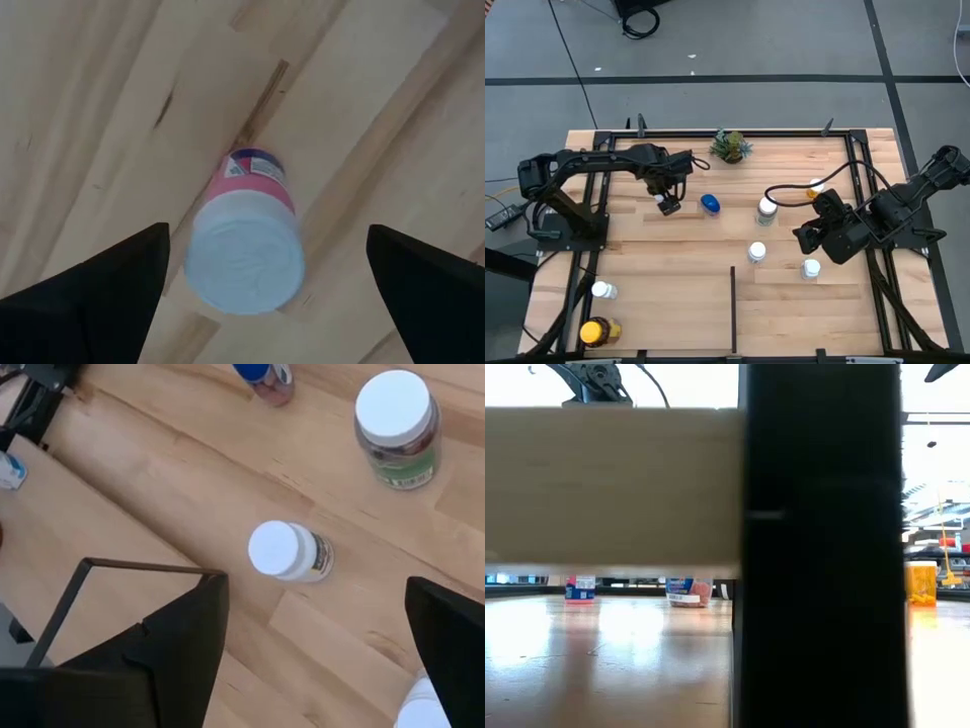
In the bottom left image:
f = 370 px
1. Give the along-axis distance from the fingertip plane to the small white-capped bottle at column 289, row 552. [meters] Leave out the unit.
0.165
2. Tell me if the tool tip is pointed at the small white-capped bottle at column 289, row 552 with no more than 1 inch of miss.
no
